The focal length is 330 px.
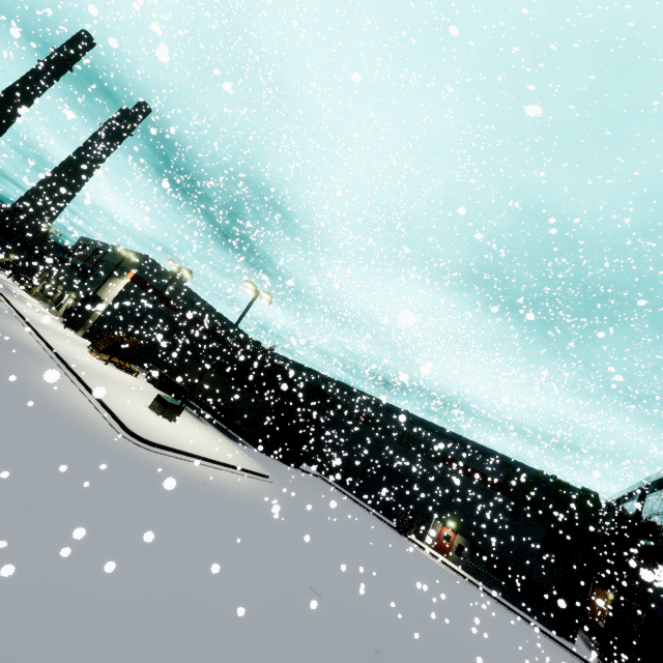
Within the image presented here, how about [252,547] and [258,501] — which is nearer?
[252,547]

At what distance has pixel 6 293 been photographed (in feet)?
111

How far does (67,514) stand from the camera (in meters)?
7.23

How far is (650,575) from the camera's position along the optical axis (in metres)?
5.50

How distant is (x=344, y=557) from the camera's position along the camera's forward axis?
15.1 m

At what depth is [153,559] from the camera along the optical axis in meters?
7.41

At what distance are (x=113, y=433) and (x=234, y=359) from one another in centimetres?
3703

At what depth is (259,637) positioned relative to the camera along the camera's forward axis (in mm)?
6926

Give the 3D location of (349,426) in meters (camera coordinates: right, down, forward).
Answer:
(2.23, 11.64, 40.72)

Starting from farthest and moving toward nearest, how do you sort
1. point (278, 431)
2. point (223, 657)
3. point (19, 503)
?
1. point (278, 431)
2. point (19, 503)
3. point (223, 657)

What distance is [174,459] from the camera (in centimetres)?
1481

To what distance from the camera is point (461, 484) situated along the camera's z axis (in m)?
32.7

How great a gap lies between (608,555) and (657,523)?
50.1 feet

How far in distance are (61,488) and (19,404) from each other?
5254 mm

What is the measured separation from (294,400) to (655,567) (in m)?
32.0

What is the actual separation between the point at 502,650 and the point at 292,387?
85.5 ft

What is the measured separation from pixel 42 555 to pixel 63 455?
465 cm

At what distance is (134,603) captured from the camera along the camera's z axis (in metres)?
5.94

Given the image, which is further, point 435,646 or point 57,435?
point 435,646

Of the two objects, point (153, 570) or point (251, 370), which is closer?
point (153, 570)

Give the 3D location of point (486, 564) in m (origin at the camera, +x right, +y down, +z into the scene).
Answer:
(13.57, 20.38, 29.05)

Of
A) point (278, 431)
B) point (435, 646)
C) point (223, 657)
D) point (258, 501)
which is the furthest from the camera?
point (278, 431)

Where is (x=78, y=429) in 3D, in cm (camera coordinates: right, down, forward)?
(-913, 353, 1195)
